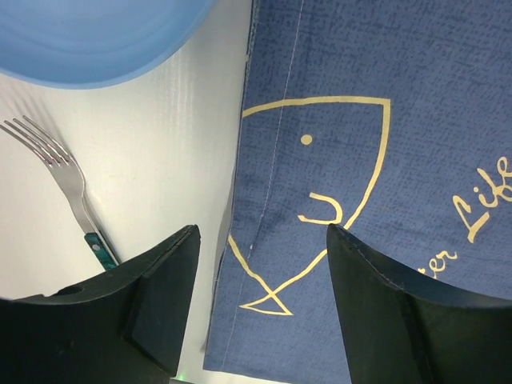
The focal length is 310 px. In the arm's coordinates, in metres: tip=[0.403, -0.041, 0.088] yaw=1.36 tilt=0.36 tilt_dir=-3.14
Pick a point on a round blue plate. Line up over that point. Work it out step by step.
Round blue plate: pixel (75, 44)
Going straight down, the gripper lands at: (271, 173)
Offset right in the image ~ -0.109 m
Offset up in the image ~ 0.079 m
Image right, in the arm's axes = (cos(yaw), sin(yaw)) = (cos(1.36), sin(1.36)) = (0.209, 0.978)
Image up, in the arm's axes = (-sin(yaw), cos(yaw)) = (-0.978, 0.209)
Move = offset right * image right + offset up * image up = -0.109 * (0.209, 0.978) + 0.079 * (-0.978, 0.209) = (-0.100, -0.090) m
Target = tip + move = (0.403, -0.041) + (-0.100, -0.090) = (0.303, -0.131) m
Distance to move = sqrt((-0.100)**2 + (-0.090)**2) = 0.135 m
Lined up before the move (within 0.02 m)? 0.135 >= 0.02, so no
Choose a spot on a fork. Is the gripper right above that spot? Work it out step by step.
Fork: pixel (58, 159)
Going straight down, the gripper lands at: (271, 173)
Offset right in the image ~ -0.154 m
Offset up in the image ~ 0.004 m
Image right, in the arm's axes = (cos(yaw), sin(yaw)) = (cos(1.36), sin(1.36)) = (0.209, 0.978)
Image up, in the arm's axes = (-sin(yaw), cos(yaw)) = (-0.978, 0.209)
Move = offset right * image right + offset up * image up = -0.154 * (0.209, 0.978) + 0.004 * (-0.978, 0.209) = (-0.036, -0.150) m
Target = tip + move = (0.403, -0.041) + (-0.036, -0.150) = (0.367, -0.191) m
Distance to move = sqrt((-0.036)**2 + (-0.150)**2) = 0.154 m
Lined up (within 0.02 m)? 0.154 >= 0.02, so no
